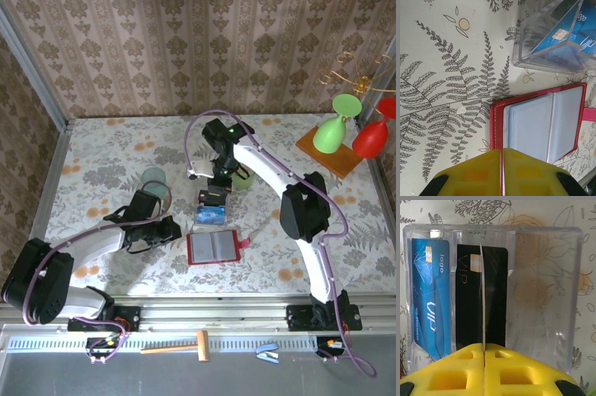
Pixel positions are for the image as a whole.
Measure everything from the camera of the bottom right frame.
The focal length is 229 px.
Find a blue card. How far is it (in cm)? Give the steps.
Position in the image: (430, 297)
Endpoints: (429, 239), (431, 356)
Size in the image = sqrt((431 - 429)^2 + (356 - 239)^2) = 117 px
Actual size: about 8.5 cm
Depth = focal length * actual size / size in the image = 229 * 8.5 / 117 = 16.6 cm
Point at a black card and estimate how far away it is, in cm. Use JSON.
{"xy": [494, 297], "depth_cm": 12.1}
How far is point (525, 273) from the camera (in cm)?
17.7
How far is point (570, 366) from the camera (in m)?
0.19
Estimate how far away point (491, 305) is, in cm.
12.1
